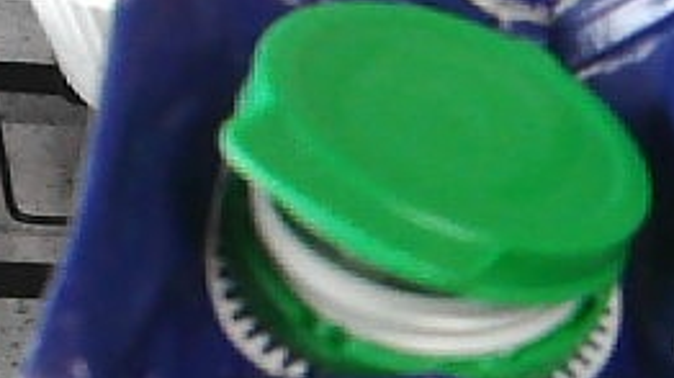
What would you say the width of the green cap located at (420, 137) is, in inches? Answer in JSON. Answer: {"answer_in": 1.0}
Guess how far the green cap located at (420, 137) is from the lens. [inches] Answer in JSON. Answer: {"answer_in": 3.1}
